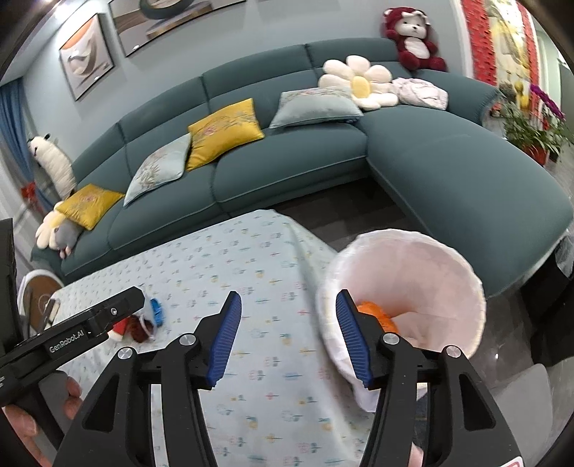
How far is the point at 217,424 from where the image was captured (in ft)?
0.727

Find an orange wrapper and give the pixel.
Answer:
(377, 313)

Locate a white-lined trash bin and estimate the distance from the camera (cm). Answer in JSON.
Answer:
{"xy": [413, 287], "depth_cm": 39.3}

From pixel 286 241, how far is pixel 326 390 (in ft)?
0.929

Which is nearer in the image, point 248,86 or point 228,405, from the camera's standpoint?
point 228,405

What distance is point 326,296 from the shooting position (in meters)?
0.298

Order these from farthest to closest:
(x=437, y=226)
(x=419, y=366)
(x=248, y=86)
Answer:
(x=248, y=86), (x=437, y=226), (x=419, y=366)

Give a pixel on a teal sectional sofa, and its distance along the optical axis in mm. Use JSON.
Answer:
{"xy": [448, 169], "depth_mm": 507}

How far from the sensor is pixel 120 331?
13.54 inches

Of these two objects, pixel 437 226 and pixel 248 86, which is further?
pixel 248 86

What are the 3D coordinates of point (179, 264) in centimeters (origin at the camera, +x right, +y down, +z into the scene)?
(-25.9, 5.3, 48.1)

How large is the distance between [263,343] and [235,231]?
0.922ft

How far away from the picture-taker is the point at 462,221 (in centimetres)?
41.7

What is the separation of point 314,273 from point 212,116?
3.621ft

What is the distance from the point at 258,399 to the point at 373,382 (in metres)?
0.250

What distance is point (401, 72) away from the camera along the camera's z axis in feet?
3.491

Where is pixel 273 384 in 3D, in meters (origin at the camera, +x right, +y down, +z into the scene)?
(-0.020, 0.191, 0.255)

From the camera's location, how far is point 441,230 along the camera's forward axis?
1.566 ft

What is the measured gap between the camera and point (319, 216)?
1123mm

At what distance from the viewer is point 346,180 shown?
0.996 meters
